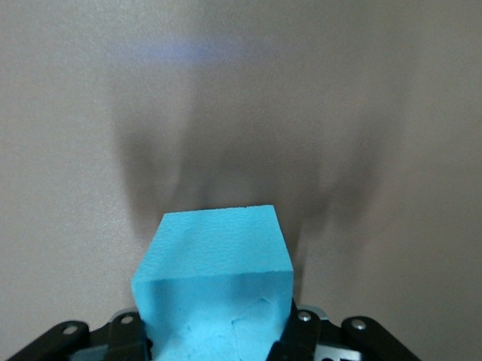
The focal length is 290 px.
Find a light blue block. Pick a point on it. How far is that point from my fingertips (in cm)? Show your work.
Where the fingertips would meet: at (223, 287), depth ≈ 16.4 cm
Light blue block: at (213, 278), depth ≈ 10.4 cm
Forward = object depth - fingertip depth = 10.4 - 16.4 = -6.0 cm
Right of the fingertips ≈ 0.0 cm
Down from the fingertips ≈ -2.5 cm
Total distance = √(forward² + right² + down²) = √((-6.0)² + 0.0² + (-2.5)²) = 6.5 cm
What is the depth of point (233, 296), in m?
0.106
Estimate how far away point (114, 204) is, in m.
0.148
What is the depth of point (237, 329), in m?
0.110
